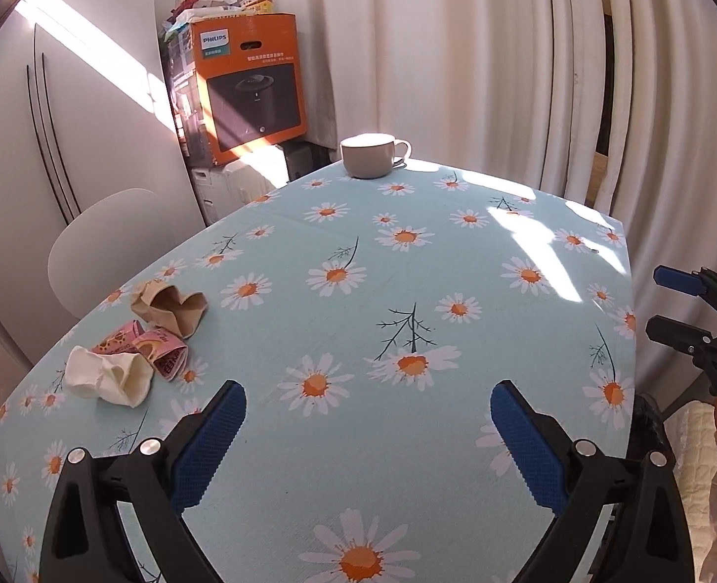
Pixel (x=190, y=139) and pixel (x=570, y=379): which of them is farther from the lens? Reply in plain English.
Seen from the camera, of pixel (x=190, y=139) and pixel (x=570, y=379) the further one is pixel (x=190, y=139).
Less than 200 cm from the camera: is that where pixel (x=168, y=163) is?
Yes.
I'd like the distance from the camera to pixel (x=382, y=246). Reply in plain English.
The depth of pixel (x=382, y=246) is 35.5 cm.
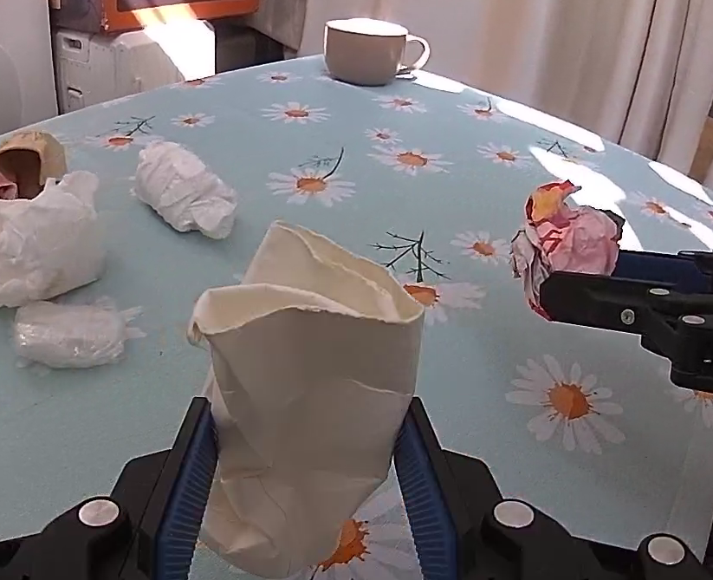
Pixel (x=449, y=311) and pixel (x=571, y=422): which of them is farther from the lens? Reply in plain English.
Seen from the camera, of pixel (x=449, y=311) and pixel (x=571, y=422) the further one is pixel (x=449, y=311).
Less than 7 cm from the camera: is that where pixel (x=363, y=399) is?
No.
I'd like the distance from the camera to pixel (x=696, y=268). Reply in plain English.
The depth of pixel (x=696, y=268) is 19.1 cm.
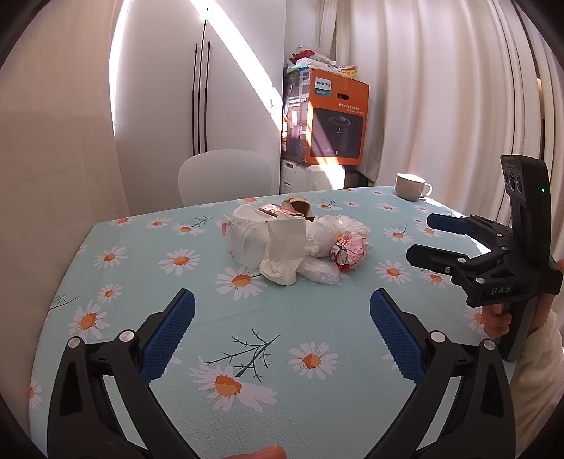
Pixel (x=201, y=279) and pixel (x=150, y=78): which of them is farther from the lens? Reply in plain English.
Seen from the camera, of pixel (x=201, y=279) and pixel (x=150, y=78) the further one is pixel (x=150, y=78).
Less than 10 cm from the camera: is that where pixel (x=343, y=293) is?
No.
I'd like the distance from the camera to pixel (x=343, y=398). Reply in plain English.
The depth of pixel (x=343, y=398) is 12.8 cm.
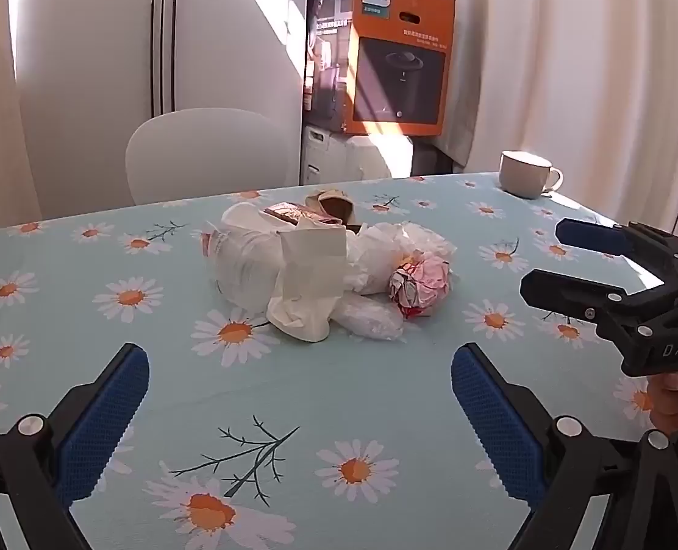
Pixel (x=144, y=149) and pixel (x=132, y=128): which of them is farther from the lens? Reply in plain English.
Seen from the camera, of pixel (x=144, y=149) and pixel (x=132, y=128) the further one is pixel (x=132, y=128).
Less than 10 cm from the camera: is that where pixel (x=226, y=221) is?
No.
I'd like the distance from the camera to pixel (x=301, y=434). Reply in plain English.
The depth of pixel (x=301, y=434) is 19.1 cm.
